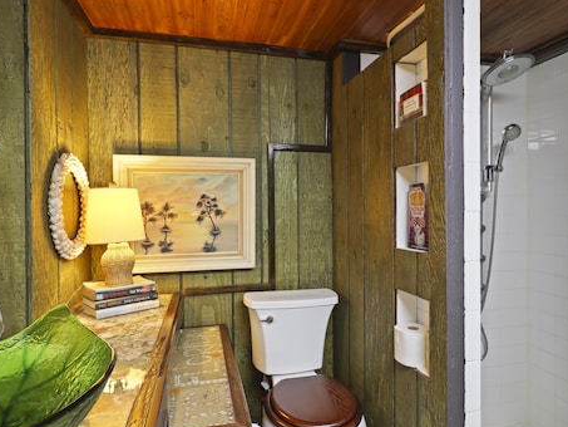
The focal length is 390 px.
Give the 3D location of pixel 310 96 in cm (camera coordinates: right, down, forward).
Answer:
(16, -70, 232)

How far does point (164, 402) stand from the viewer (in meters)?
0.96

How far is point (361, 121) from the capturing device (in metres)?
1.91

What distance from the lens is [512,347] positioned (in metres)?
2.27

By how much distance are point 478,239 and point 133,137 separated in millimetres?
1756

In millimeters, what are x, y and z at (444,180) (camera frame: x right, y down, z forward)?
(516, -106, 1215)

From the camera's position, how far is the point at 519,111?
230cm

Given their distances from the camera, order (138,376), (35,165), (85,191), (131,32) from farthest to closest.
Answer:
(131,32) > (85,191) > (35,165) > (138,376)

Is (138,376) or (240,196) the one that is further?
(240,196)

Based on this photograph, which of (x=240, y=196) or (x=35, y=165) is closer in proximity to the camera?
(x=35, y=165)

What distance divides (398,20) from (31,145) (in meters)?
1.69

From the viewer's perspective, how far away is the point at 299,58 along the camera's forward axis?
230 cm

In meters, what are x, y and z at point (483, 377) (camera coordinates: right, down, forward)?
(1.20, 0.98, 2.23)

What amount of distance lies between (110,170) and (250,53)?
1003mm

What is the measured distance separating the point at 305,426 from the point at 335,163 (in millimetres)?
1407

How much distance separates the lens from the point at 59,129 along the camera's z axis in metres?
1.59

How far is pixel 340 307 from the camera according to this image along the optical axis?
7.28 ft

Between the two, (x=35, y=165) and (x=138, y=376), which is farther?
(x=35, y=165)

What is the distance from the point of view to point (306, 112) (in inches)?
91.3

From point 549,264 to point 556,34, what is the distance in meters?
1.24

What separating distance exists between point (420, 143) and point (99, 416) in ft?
4.03

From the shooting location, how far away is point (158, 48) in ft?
7.06

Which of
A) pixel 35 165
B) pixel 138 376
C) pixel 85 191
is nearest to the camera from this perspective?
pixel 138 376
